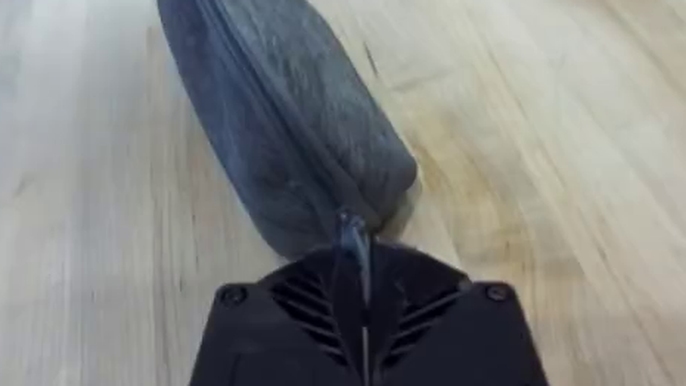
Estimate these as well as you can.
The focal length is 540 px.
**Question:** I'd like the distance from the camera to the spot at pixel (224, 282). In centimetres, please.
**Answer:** About 24.6 centimetres

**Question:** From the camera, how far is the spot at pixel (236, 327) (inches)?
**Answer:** About 5.2 inches

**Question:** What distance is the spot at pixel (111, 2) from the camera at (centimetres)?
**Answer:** About 41.3 centimetres

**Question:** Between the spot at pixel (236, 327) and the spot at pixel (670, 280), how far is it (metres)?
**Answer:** About 0.175 metres

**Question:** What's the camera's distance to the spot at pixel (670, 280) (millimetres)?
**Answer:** About 209 millimetres

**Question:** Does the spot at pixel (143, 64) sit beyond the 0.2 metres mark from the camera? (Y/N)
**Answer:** Y

